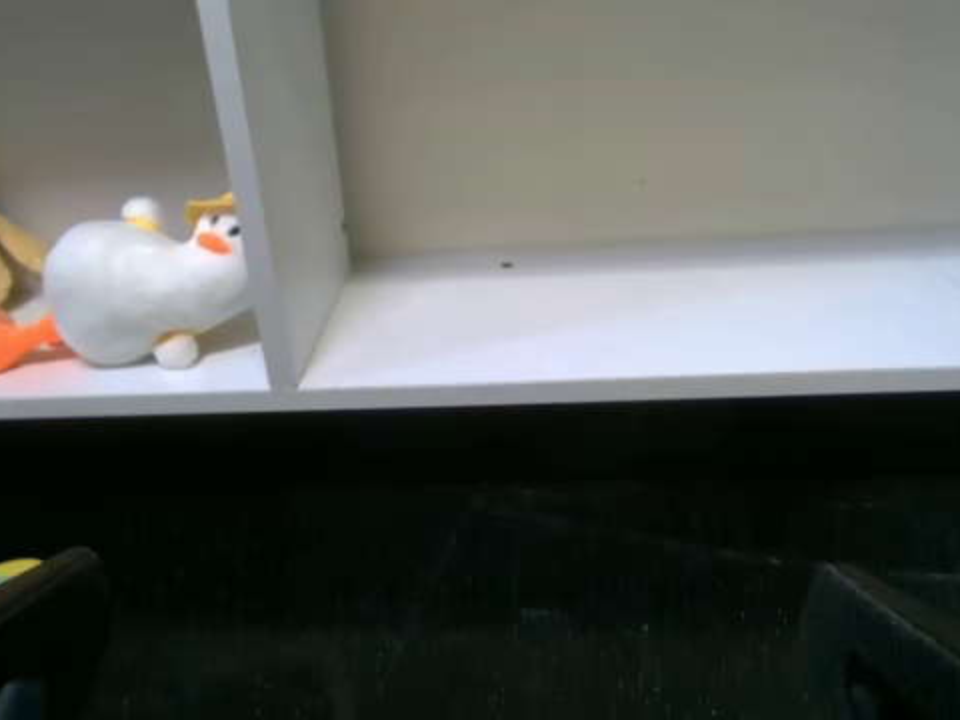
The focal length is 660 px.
Prompt: Along the approach axis only, how far from the fingertips to the white plush duck seen at (141, 289) (centimeters)? Number only.
Response: 23.2

Prompt: which way to nudge the arm for the white plush duck seen at (141, 289), left or right
Response: left

